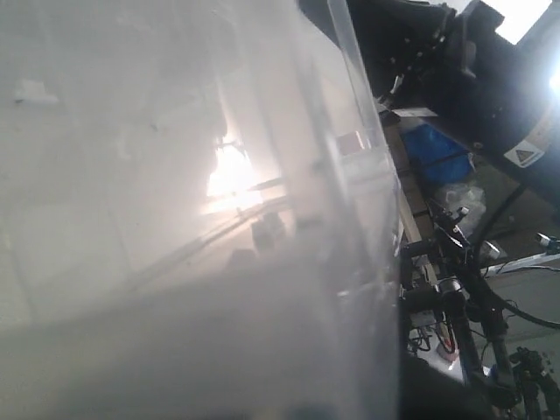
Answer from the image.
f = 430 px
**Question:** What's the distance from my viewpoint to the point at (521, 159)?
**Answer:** Roughly 244 mm from the viewpoint.

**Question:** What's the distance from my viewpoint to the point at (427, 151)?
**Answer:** Roughly 3212 mm from the viewpoint.

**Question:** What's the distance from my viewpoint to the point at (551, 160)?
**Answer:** Roughly 240 mm from the viewpoint.

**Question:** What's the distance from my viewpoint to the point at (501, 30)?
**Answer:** Roughly 246 mm from the viewpoint.

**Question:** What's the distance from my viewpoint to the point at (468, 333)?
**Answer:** Roughly 925 mm from the viewpoint.

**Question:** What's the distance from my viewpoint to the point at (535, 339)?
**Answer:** Roughly 2653 mm from the viewpoint.

